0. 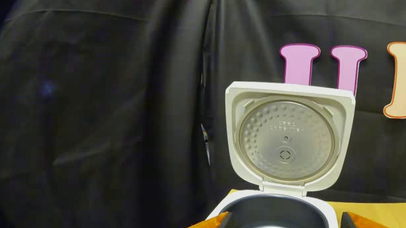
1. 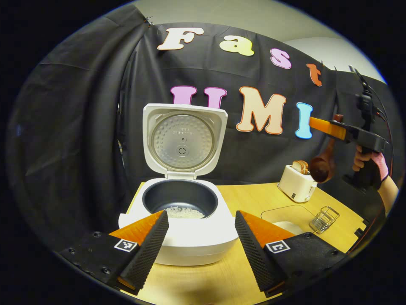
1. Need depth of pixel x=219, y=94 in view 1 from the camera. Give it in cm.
71.7
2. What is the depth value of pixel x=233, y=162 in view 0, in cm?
43.4
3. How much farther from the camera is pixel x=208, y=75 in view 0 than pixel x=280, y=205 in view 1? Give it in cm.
24.7
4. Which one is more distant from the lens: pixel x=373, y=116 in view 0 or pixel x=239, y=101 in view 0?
pixel x=373, y=116 in view 0
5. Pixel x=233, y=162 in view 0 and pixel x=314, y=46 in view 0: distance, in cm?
56.7
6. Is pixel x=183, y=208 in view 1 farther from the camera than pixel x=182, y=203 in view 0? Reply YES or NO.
NO.
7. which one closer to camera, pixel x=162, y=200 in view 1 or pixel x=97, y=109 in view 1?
pixel x=162, y=200 in view 1
